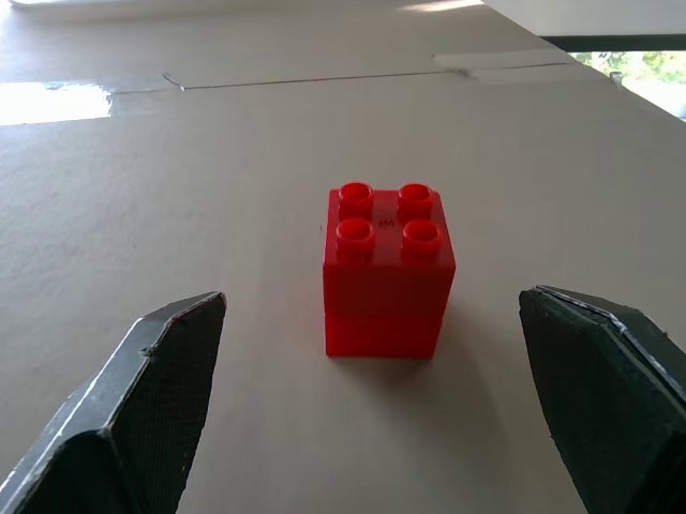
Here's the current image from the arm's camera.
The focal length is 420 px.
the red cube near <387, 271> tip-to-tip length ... 49 millimeters
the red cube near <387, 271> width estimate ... 32 millimeters
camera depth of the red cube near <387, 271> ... 105 millimeters
